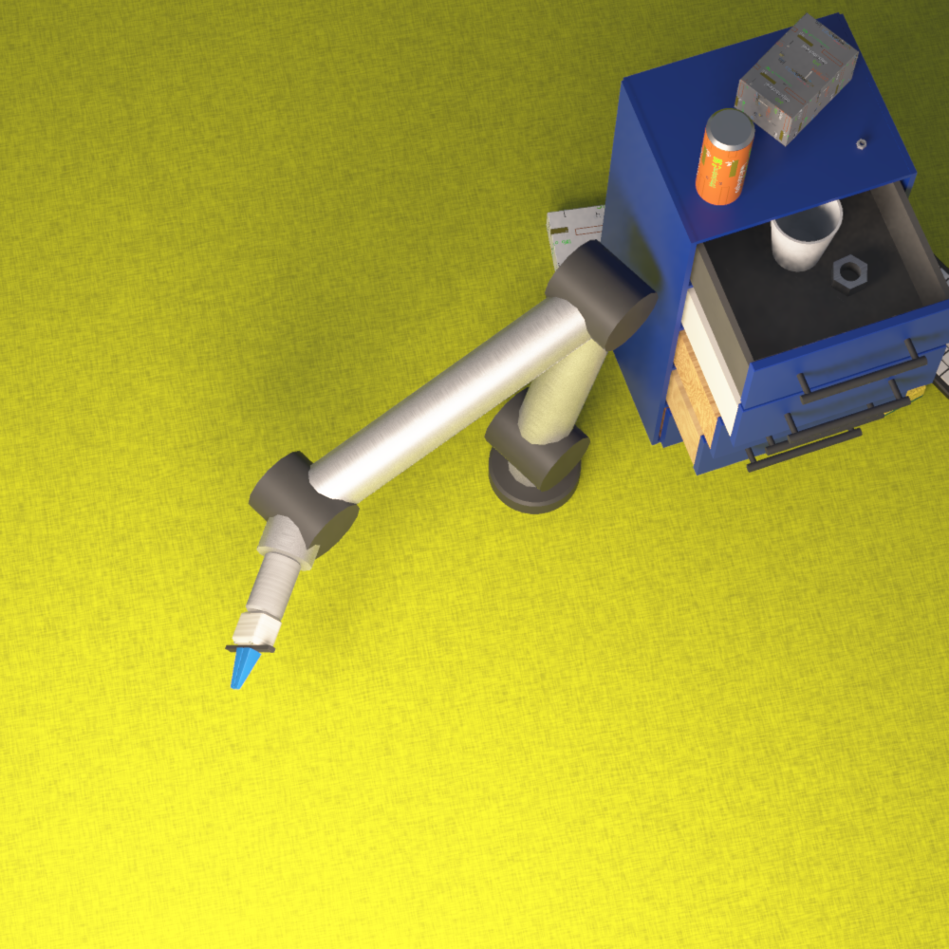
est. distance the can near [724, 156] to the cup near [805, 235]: 25 centimeters
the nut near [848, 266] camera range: 331 centimeters
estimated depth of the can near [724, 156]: 312 centimeters
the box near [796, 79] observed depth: 322 centimeters
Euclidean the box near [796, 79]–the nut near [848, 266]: 23 centimeters
